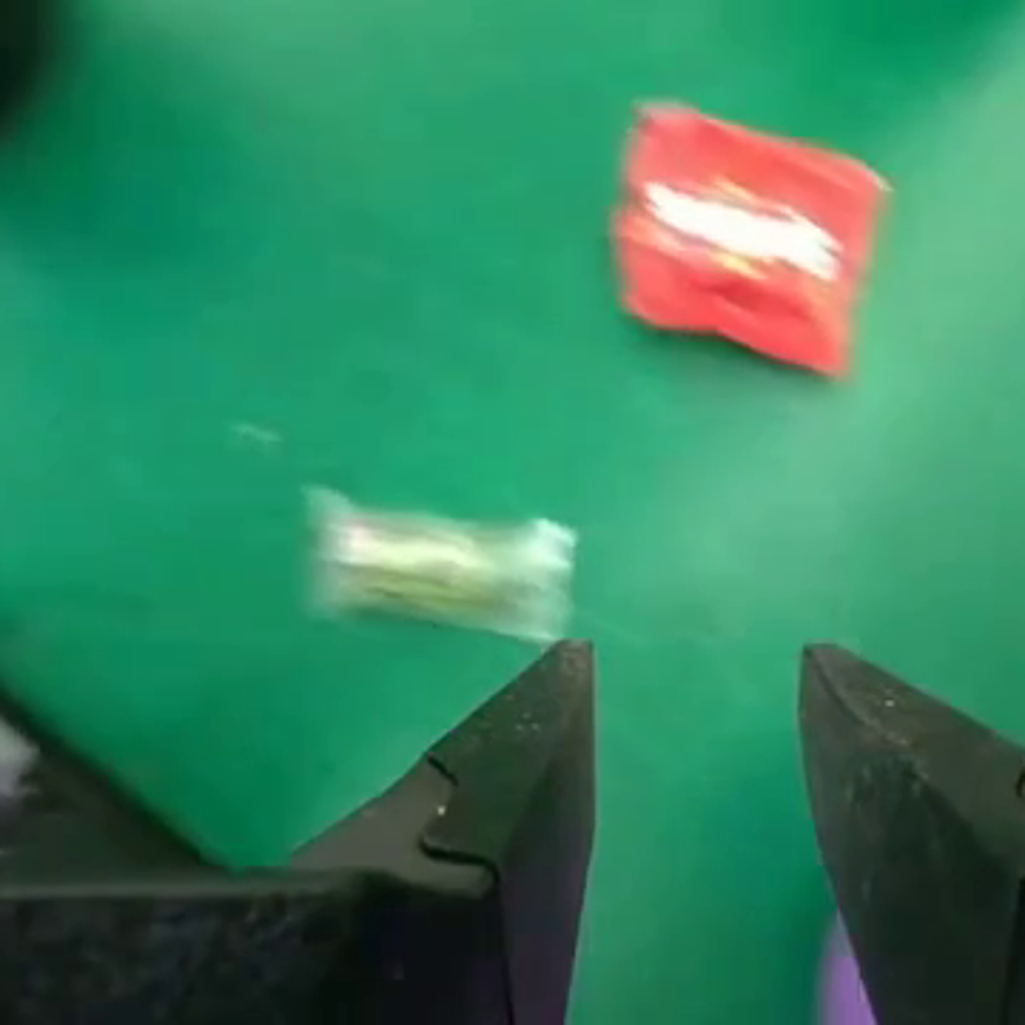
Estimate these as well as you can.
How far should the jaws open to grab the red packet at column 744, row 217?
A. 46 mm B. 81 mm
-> B
